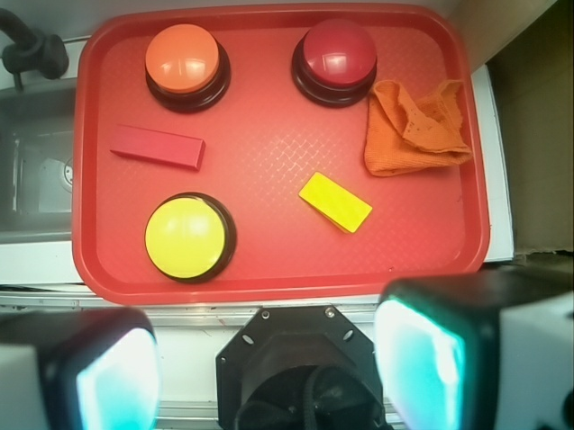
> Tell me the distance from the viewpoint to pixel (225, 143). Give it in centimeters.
It's 29.9 cm away.
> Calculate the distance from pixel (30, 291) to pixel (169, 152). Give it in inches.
Roughly 8.4 in.
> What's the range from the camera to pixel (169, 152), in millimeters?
The depth is 285 mm.
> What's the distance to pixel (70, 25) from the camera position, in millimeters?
It's roughly 291 mm from the lens.
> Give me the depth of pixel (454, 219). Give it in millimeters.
It's about 305 mm away.
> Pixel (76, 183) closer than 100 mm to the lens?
no
